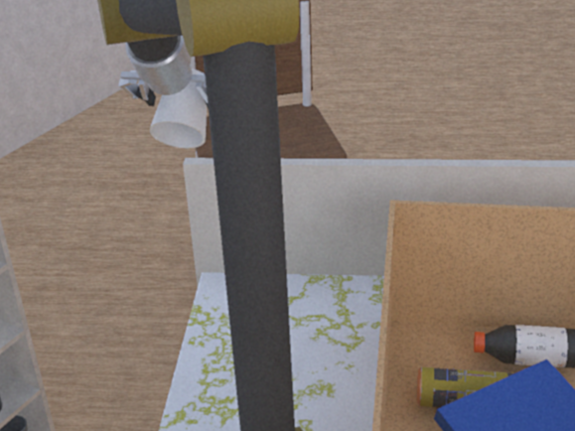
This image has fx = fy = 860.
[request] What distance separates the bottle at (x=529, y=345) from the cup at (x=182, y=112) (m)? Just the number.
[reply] 0.58
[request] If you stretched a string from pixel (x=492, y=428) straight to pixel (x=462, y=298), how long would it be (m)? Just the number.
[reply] 0.27
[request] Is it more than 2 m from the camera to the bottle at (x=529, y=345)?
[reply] no
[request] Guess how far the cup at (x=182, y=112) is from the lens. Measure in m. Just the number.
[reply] 1.15
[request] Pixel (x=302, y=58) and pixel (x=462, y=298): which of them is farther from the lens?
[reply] pixel (x=302, y=58)
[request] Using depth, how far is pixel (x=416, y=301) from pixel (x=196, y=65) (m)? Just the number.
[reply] 1.64
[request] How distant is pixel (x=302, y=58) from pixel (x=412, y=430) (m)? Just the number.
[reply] 1.86
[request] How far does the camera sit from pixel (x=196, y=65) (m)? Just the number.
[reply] 2.76
